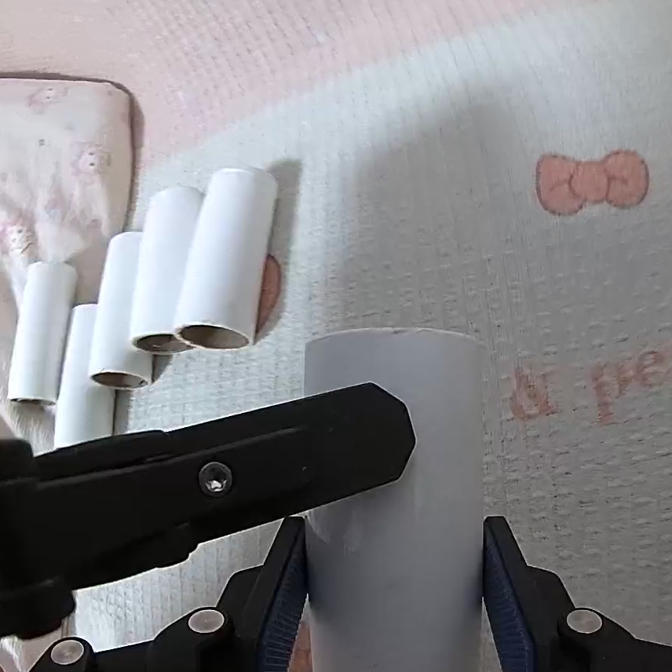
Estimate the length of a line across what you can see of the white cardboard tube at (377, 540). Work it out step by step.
Real size ~ 4.0 cm
Opposite edges: (308, 540), (482, 540)
Size in the image = 482 - 308 = 174 px
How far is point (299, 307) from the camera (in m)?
0.232
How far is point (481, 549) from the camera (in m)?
0.108
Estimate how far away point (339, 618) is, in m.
0.101
